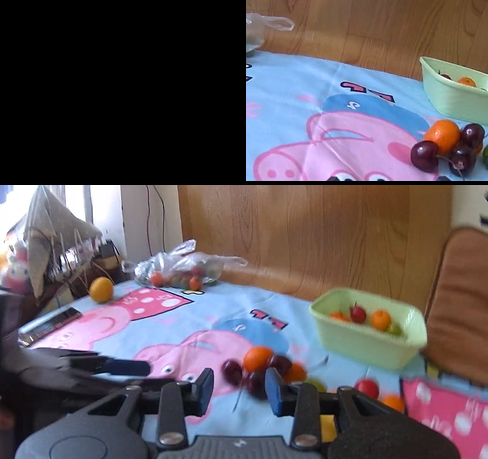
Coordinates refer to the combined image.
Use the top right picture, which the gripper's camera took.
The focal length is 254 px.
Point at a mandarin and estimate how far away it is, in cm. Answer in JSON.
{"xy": [441, 136], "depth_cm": 23.8}
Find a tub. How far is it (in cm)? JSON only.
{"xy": [474, 100], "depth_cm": 33.4}
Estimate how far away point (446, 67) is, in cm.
47.7
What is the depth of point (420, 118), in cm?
32.7
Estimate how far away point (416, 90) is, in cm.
42.7
